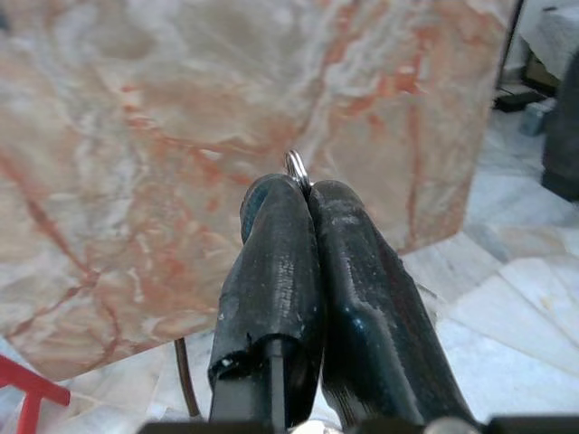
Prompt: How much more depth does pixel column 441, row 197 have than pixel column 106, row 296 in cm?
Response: 15.3 cm

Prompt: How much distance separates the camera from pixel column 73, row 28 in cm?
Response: 38.5 cm

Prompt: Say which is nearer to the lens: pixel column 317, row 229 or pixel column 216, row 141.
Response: pixel column 317, row 229

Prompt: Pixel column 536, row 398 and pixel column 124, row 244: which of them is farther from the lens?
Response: pixel column 536, row 398

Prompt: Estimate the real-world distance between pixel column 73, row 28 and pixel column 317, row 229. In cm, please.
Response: 43.7 cm

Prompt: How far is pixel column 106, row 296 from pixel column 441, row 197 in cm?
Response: 64.6 cm

